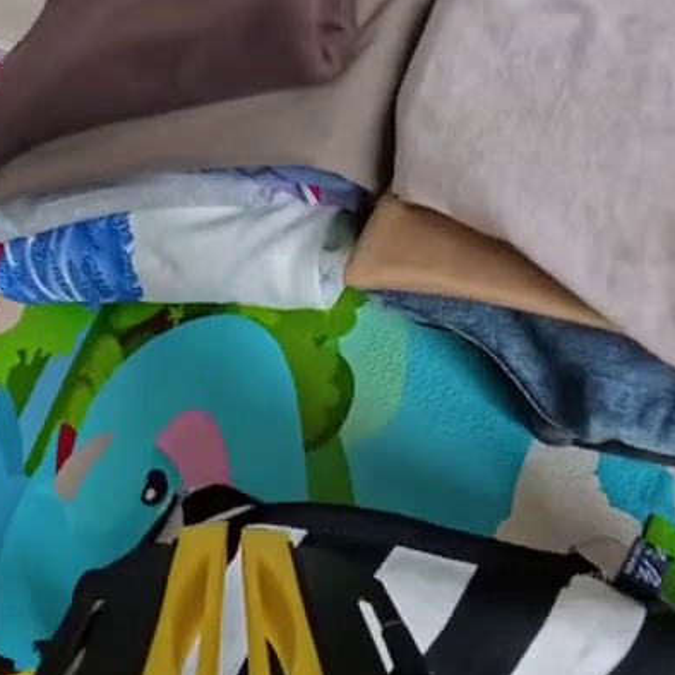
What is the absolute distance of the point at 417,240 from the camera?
0.248 m

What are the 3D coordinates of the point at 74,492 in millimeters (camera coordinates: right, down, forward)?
(-235, 126, 375)

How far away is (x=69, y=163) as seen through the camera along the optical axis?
1.110 feet

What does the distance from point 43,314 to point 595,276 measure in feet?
1.823

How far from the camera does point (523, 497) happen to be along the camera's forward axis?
0.862ft

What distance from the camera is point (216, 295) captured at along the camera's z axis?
377mm

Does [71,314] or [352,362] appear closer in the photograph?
[352,362]

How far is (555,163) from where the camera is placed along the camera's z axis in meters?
0.200

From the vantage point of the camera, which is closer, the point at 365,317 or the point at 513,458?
the point at 513,458

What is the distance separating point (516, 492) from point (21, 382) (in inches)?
20.05

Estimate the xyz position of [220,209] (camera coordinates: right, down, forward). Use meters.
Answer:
(-0.080, -0.095, 0.354)

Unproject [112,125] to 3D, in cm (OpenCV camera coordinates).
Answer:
(-14.4, -16.0, 31.9)

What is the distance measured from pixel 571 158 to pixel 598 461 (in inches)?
6.33

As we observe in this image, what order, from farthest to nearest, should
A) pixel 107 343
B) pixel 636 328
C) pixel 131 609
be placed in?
pixel 107 343
pixel 636 328
pixel 131 609

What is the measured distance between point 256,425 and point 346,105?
21.6cm

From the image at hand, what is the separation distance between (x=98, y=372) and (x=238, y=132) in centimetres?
27.4

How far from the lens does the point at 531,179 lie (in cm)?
20.3

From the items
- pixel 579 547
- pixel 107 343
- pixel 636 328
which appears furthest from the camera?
pixel 107 343

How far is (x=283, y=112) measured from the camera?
0.276 metres

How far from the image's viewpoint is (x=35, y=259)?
17.55 inches

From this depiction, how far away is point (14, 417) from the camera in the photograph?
459mm

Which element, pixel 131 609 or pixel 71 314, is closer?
pixel 131 609

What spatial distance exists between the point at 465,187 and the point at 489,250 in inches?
1.23
